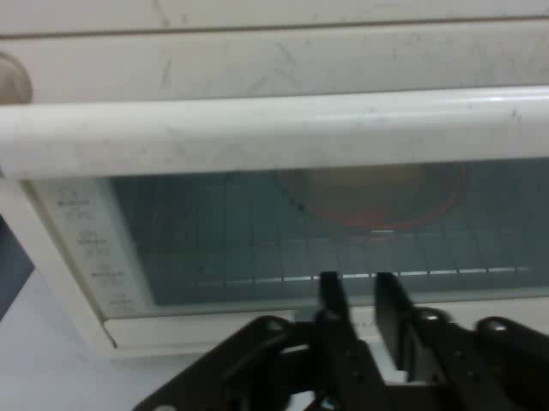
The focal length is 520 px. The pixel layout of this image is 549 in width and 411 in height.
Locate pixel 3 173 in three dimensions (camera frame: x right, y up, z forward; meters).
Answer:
(-0.086, 0.010, 0.166)

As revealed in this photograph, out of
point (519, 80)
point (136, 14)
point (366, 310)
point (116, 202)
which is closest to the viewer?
point (136, 14)

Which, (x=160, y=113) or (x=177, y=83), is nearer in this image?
(x=160, y=113)

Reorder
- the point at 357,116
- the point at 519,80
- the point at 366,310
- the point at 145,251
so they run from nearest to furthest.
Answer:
the point at 357,116, the point at 519,80, the point at 145,251, the point at 366,310

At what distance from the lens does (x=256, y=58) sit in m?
0.20

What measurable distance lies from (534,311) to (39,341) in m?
0.38

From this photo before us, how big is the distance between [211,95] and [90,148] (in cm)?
6.2

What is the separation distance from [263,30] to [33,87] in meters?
0.09

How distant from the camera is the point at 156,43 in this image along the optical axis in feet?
0.63

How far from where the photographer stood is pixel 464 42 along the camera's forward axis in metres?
0.20

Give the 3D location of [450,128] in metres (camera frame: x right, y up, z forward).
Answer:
(0.055, 0.024, 0.163)

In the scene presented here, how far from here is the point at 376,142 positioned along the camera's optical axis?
0.17m

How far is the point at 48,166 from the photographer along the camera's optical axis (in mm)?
164

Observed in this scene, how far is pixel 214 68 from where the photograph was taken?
0.20 meters

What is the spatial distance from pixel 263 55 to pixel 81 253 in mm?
165

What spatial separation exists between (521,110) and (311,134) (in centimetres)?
6.5

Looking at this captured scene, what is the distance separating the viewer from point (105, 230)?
0.28 m

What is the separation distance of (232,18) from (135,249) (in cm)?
15.8

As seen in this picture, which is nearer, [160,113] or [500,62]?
[160,113]

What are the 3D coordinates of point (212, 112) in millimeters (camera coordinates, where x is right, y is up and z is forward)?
(-20, 29, 162)

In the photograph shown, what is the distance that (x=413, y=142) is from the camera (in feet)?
0.55

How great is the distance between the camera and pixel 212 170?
17.1 cm

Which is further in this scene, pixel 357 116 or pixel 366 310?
pixel 366 310
